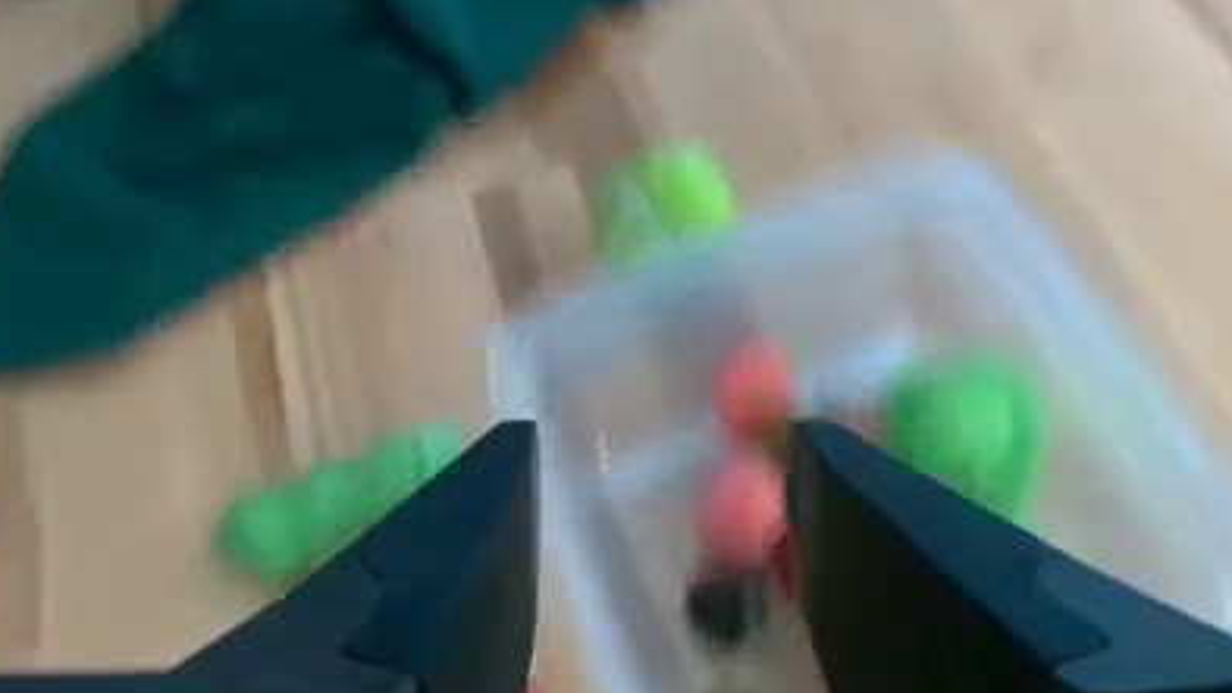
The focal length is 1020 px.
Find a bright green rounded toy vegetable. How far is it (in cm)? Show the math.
Location: (960, 415)
Edge pixels: (895, 382), (1038, 454)
Apparent size = √((1038 - 895)² + (454 - 382)²) = 160 px
Physical size ≈ 4.4 cm
Distance from the camera = focal length · physical size / apparent size = 1020 · 4.4 / 160 = 28.1 cm
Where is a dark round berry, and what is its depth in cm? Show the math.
Location: (731, 597)
Edge pixels: (688, 613), (766, 613)
Apparent size = 766 - 688 = 78 px
Physical size ≈ 2.4 cm
Distance from the camera = focal length · physical size / apparent size = 1020 · 2.4 / 78 = 31.4 cm
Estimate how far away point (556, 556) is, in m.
0.33
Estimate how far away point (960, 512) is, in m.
0.08
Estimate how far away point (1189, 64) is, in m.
0.41
